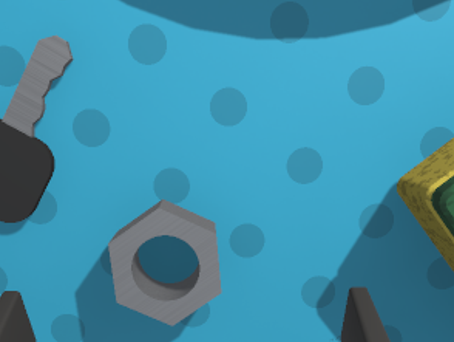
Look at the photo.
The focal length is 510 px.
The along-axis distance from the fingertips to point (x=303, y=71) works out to 4 centimetres.
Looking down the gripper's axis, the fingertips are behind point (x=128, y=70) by 3 centimetres.
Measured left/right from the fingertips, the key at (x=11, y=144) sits 4 centimetres left.
